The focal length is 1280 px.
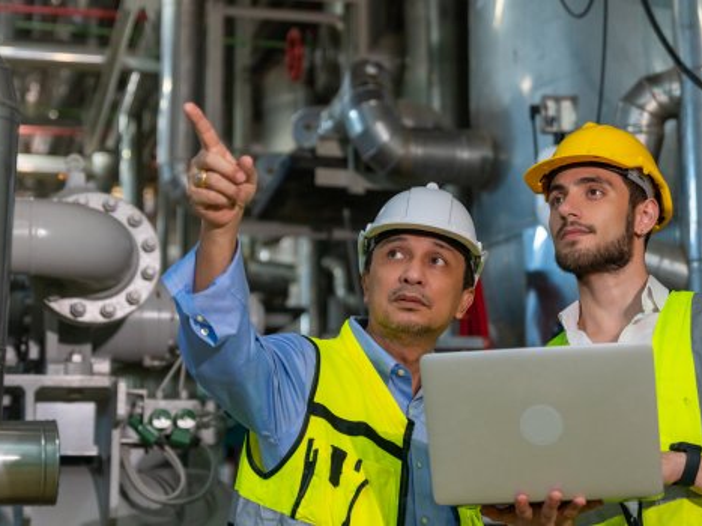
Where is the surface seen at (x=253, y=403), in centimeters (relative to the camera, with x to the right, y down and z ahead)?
(-20, 29, 267)

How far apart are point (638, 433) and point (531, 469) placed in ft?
0.66

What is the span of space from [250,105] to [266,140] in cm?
37

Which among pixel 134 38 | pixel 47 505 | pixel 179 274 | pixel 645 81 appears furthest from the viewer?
pixel 134 38

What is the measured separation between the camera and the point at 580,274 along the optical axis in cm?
288

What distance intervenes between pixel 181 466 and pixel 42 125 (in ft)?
20.6

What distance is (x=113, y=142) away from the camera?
13.0m

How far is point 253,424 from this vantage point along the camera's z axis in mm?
2717

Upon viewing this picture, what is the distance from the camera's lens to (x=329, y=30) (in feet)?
33.4

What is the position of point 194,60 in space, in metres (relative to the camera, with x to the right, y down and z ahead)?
(-0.99, -1.29, 8.19)

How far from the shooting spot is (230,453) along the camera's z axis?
750cm

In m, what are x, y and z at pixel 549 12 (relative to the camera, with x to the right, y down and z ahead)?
(1.04, -1.31, 6.67)

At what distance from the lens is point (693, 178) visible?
5.59 meters

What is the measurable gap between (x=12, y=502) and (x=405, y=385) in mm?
1944

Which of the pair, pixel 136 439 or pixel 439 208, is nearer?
pixel 439 208

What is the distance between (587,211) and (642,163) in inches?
7.9

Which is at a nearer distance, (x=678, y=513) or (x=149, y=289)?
(x=678, y=513)

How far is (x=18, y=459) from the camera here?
426cm

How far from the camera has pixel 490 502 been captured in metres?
2.31

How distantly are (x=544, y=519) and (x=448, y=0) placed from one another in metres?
6.01

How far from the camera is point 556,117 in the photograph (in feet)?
20.6

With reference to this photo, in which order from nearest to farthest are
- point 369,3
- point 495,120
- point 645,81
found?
1. point 645,81
2. point 495,120
3. point 369,3

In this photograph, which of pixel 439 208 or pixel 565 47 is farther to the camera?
pixel 565 47
